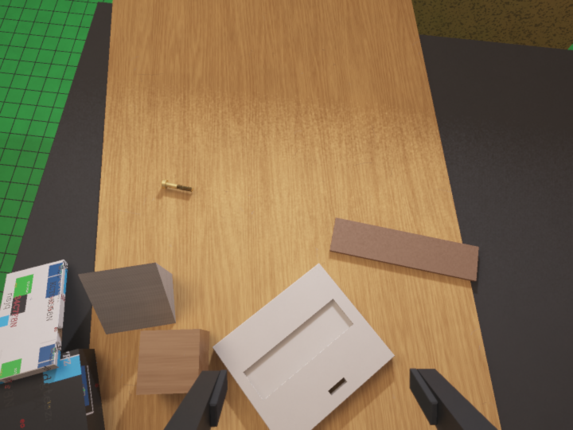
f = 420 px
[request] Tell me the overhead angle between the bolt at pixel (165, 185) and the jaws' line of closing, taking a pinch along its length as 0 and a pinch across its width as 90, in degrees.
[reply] 12°
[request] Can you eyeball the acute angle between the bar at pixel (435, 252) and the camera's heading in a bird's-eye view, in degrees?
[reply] 80°
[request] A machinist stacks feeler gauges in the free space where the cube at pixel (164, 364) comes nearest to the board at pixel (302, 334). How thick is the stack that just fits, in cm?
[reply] 0.4 centimeters
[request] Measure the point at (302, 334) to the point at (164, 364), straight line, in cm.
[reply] 12.0 centimeters
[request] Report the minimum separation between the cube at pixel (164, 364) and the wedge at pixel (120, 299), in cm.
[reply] 0.6 centimeters
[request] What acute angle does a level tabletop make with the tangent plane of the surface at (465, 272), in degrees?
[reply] 0°
